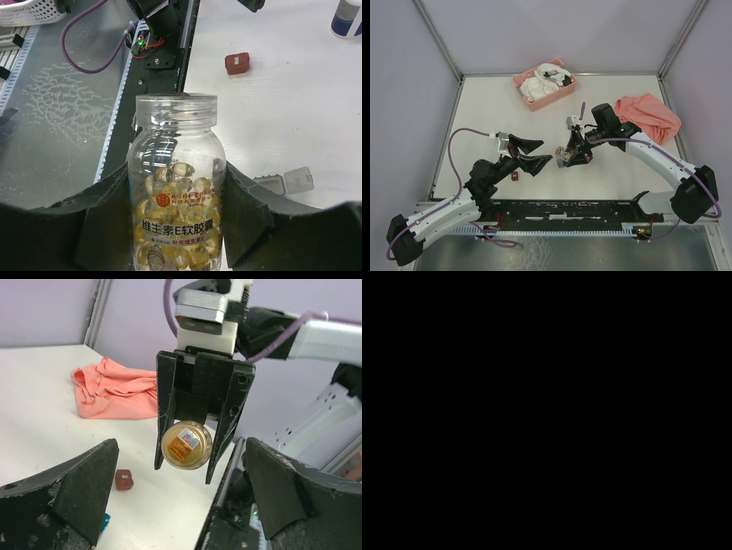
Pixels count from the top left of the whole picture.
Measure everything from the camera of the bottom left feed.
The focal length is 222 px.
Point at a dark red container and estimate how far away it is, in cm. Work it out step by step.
Location: (123, 479)
Endpoints: (123, 469), (123, 490)
Span in the image = 490 - 469 = 21 px
Real span ≈ 3.9 cm
Distance = focal length × real span / span in the image = 222 × 3.9 / 21 = 41.2 cm
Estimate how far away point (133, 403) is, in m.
0.645
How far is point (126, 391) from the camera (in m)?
0.653
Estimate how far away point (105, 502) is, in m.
0.123
